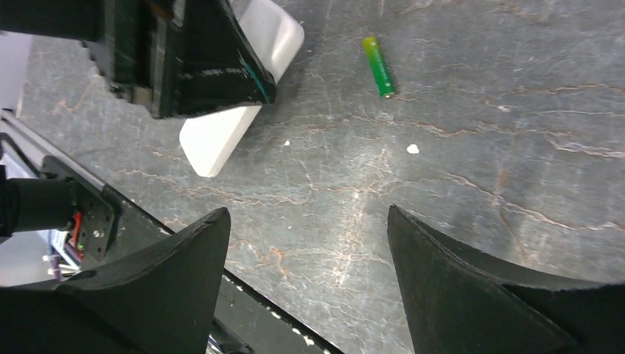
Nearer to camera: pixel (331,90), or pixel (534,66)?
It looks like pixel (534,66) is nearer.
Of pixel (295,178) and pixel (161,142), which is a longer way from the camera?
Pixel (161,142), I'd say.
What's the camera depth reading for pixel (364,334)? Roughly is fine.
Somewhere near 9 inches.
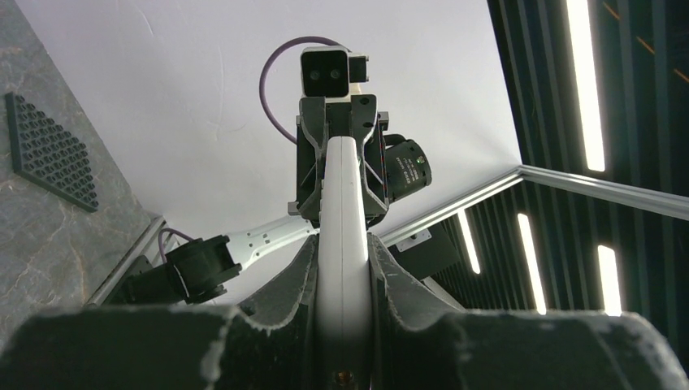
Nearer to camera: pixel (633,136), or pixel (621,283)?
It looks like pixel (633,136) is nearer.
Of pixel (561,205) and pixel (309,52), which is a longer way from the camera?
Pixel (561,205), I'd say.
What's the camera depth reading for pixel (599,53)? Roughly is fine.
Somewhere near 74 inches.
